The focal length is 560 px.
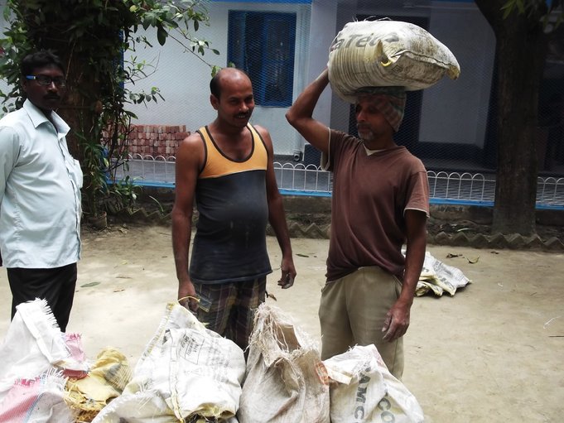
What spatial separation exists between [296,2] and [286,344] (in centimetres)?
675

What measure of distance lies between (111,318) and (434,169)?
17.6ft

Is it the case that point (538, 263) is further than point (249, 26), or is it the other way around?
point (249, 26)

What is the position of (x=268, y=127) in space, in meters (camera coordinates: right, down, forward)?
(-0.19, -1.23, 8.16)

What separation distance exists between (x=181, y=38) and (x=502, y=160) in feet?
15.4

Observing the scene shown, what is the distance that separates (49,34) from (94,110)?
0.83 m

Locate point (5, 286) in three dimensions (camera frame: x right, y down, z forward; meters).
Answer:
(-2.22, 0.61, 4.51)

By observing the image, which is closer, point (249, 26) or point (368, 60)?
point (368, 60)

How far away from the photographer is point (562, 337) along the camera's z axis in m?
3.95

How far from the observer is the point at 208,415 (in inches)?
56.3

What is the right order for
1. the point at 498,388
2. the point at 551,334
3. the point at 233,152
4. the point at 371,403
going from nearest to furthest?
the point at 371,403
the point at 233,152
the point at 498,388
the point at 551,334

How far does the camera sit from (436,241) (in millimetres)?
6172

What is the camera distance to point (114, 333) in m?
3.76

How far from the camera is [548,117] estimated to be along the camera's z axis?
808 centimetres

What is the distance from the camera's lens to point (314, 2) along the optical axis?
7539mm

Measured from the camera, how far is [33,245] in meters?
2.53

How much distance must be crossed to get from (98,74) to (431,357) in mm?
4224

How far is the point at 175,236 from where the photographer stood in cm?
238

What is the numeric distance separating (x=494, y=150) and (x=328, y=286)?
6.69 m

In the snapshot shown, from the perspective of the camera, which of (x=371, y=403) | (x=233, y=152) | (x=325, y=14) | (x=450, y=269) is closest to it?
(x=371, y=403)

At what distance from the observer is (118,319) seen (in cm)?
400

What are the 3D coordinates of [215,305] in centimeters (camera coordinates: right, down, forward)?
(-29, 41, 247)

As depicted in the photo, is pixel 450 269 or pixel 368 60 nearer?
pixel 368 60
